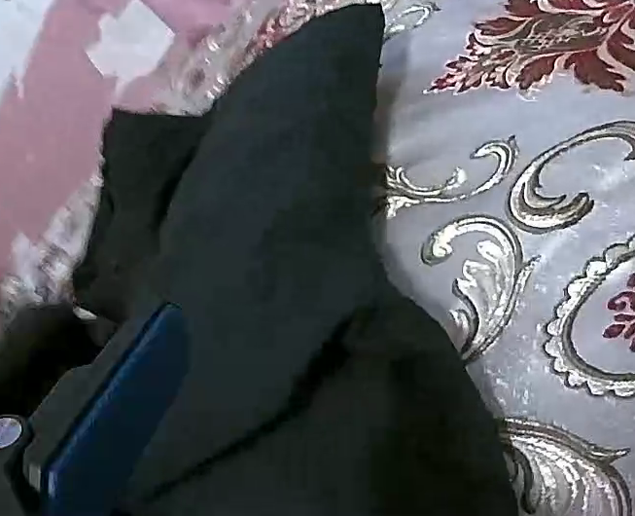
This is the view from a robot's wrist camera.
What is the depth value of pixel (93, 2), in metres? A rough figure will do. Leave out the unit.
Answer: 1.20
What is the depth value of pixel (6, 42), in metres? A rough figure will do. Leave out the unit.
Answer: 1.25
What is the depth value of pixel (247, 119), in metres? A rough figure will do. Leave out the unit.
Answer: 0.37
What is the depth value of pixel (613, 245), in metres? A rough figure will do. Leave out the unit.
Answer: 0.20
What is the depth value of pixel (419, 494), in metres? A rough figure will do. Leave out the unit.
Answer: 0.17
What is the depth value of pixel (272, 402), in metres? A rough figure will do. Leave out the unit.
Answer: 0.21
